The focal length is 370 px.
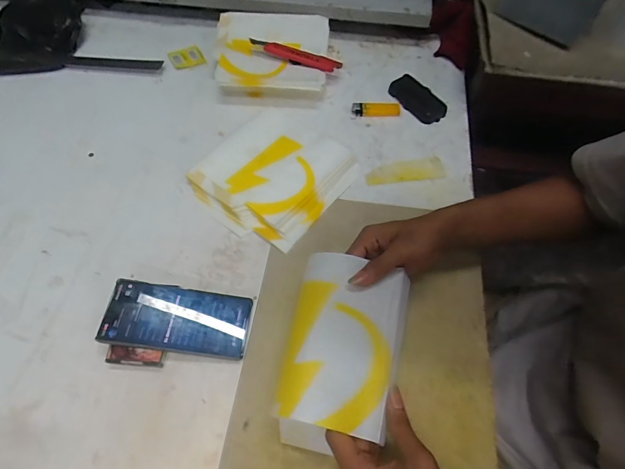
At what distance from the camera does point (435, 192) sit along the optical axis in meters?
0.539

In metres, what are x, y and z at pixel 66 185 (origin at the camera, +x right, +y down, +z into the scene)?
(-0.378, -0.075, 0.562)

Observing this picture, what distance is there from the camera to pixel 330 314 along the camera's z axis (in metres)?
0.374

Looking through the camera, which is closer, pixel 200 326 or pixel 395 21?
pixel 200 326

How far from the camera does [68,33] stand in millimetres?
686

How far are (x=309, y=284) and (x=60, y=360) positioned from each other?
12.30 inches

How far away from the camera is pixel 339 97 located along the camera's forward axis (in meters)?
0.650

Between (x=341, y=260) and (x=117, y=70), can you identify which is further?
(x=117, y=70)

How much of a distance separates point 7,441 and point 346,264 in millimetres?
413

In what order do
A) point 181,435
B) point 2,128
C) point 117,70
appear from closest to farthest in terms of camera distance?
point 181,435
point 2,128
point 117,70

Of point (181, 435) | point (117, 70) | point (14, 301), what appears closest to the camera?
point (181, 435)

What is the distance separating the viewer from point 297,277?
18.87 inches

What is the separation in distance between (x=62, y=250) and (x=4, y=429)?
21.9cm

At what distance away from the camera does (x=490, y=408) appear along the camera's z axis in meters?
0.402

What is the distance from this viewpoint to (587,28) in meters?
0.559

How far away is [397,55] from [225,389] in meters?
0.650

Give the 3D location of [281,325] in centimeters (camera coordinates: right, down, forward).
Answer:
(-3.8, 11.2, 45.1)

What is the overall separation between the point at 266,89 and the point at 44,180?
0.377m

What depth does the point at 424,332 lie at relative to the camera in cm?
44.3

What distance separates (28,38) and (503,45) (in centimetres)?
84.5

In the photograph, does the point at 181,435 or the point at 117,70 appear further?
the point at 117,70

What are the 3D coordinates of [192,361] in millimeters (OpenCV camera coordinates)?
(-141, 150, 430)

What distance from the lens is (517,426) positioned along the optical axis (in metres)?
0.429
